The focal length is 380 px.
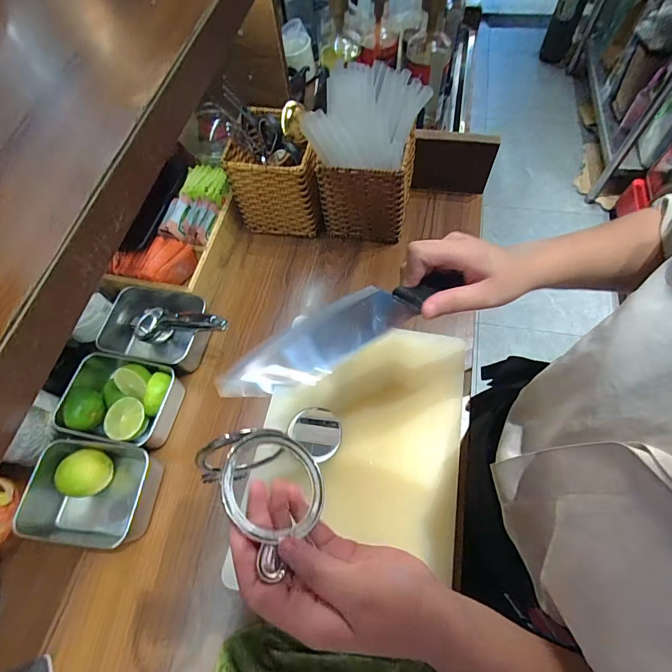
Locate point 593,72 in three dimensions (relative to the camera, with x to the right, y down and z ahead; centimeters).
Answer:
(128.4, -131.7, 189.5)

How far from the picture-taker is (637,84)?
1529 mm

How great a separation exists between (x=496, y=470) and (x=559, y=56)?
2.67 m

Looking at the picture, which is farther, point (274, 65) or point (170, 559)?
point (274, 65)

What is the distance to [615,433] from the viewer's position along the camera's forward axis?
0.24 meters

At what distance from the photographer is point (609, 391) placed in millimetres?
246

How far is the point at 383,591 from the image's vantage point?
0.672ft

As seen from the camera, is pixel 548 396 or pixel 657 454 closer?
pixel 657 454

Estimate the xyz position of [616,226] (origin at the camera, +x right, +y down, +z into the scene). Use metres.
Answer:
(0.271, -0.106, 0.367)

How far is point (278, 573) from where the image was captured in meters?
0.22

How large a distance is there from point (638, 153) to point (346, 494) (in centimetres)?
179.2

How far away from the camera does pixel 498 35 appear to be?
72.96 inches

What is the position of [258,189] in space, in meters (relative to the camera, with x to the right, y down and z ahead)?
(-0.114, -0.214, 0.556)

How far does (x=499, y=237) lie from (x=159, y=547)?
1597 mm

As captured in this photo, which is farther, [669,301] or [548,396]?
[548,396]

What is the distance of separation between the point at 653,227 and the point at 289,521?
40.6 centimetres

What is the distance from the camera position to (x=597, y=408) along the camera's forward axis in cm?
25.3

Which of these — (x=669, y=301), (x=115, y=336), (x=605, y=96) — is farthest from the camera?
(x=605, y=96)

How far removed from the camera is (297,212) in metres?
0.59

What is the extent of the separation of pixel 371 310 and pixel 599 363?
0.527ft

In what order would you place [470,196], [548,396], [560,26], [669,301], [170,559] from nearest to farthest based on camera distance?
[669,301] < [548,396] < [170,559] < [470,196] < [560,26]

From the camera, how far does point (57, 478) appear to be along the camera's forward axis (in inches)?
17.44

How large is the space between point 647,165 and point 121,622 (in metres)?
2.07
